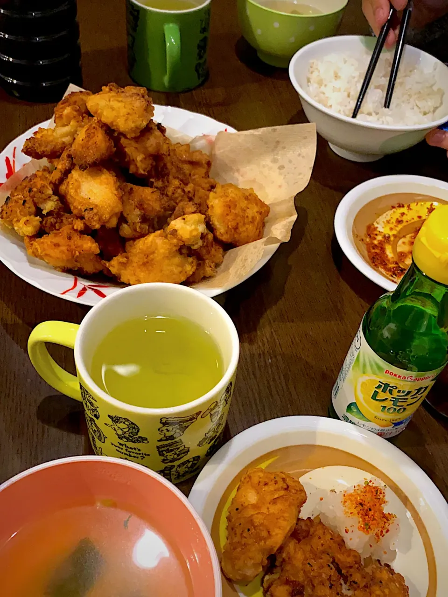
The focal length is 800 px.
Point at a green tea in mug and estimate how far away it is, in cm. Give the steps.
Position in the image: (157, 362)
Edge pixels: (91, 364), (221, 360)
Size in the image = √((221 - 91)² + (364 - 360)²) = 130 px
Physical size ≈ 7.0 cm
Depth = focal length · physical size / size in the image = 800 · 7.0 / 130 = 43.1 cm
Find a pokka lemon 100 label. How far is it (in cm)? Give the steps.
Position in the image: (378, 390)
Edge pixels: (339, 372), (416, 408)
Size in the image = √((416 - 339)² + (408 - 372)²) = 85 px
Physical size ≈ 4.6 cm
Depth = focal length · physical size / size in the image = 800 · 4.6 / 85 = 43.3 cm
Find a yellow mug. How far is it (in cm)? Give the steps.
Position in the image: (139, 424)
Edge pixels: (85, 317), (211, 455)
Size in the image = √((211 - 85)² + (455 - 317)²) = 187 px
Physical size ≈ 9.6 cm
Depth = focal length · physical size / size in the image = 800 · 9.6 / 187 = 41.1 cm
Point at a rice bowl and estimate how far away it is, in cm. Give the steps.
Position in the image: (349, 80)
Edge pixels: (308, 76), (442, 102)
Size in the image = √((442 - 308)² + (102 - 76)²) = 136 px
Physical size ≈ 11.5 cm
Depth = focal length · physical size / size in the image = 800 · 11.5 / 136 = 67.6 cm
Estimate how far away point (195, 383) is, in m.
0.43
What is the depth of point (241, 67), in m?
0.78
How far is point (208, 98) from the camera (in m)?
0.73
